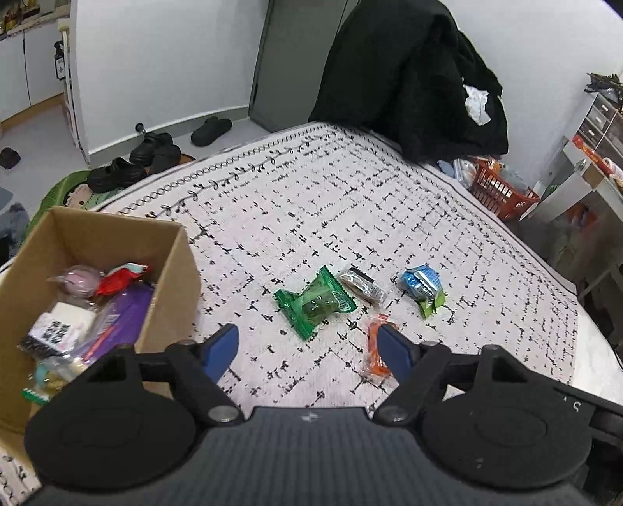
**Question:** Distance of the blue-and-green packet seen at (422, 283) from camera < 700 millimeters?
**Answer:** yes

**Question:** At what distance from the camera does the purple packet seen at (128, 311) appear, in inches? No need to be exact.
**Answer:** It's roughly 8 inches from the lens.

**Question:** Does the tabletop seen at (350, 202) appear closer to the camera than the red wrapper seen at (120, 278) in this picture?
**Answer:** no

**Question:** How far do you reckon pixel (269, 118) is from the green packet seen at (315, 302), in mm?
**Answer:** Just about 1409 millimeters.

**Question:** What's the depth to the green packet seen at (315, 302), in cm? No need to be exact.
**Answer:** Looks like 26 centimeters.

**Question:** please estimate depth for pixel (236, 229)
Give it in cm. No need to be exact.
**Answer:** Roughly 34 centimeters from the viewpoint.

